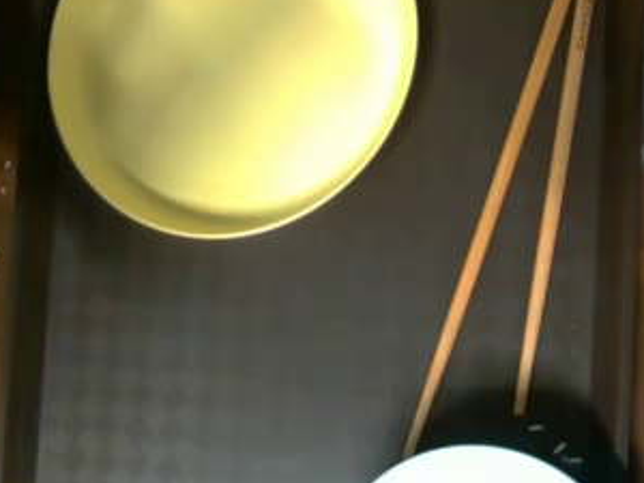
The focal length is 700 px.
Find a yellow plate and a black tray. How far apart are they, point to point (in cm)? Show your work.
Yellow plate: pixel (230, 59), depth ≈ 34.8 cm
Black tray: pixel (222, 366), depth ≈ 34.4 cm
Offset in the image plane ≈ 15.4 cm
Depth offset = 34.8 - 34.4 = 0.4 cm
Distance = √(offset in the image plane² + depth offset²) = √(15.4² + 0.4²) = 15.4 cm
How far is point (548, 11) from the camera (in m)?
0.32
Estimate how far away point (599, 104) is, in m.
0.31
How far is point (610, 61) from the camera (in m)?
0.31
